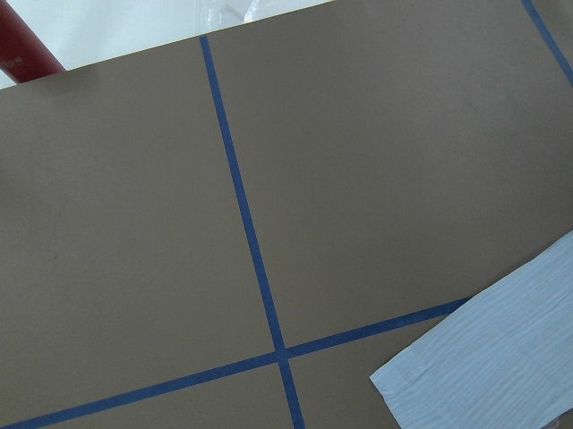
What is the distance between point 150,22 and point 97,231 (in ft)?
1.20

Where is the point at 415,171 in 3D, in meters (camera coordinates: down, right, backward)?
(-0.049, 0.138, -0.447)

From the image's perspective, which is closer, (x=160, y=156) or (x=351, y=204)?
(x=351, y=204)

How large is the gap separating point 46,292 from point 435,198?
41.7 centimetres

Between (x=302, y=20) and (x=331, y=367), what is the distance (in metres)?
0.41

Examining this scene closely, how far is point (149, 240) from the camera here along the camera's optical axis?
17.37 inches

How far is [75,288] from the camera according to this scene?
0.43 m

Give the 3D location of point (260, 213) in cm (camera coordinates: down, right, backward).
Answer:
(-0.4, -2.9, -44.3)

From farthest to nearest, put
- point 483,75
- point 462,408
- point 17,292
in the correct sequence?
point 483,75 → point 17,292 → point 462,408

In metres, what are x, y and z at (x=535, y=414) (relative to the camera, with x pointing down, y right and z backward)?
(0.176, 0.222, -0.368)

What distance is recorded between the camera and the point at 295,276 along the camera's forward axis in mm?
420

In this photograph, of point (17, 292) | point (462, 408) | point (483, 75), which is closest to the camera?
point (462, 408)

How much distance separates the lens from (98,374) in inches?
15.85

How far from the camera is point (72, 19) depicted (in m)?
0.65

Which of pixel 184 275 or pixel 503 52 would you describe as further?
pixel 503 52

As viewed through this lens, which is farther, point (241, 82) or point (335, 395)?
point (241, 82)

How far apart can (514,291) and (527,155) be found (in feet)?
0.49

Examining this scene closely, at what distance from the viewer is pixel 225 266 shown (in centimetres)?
42.8

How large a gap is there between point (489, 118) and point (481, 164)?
5.8cm

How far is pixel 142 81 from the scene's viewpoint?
504mm

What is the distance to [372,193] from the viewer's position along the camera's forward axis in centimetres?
44.2

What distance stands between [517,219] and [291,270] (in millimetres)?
236

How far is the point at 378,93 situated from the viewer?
0.48 meters
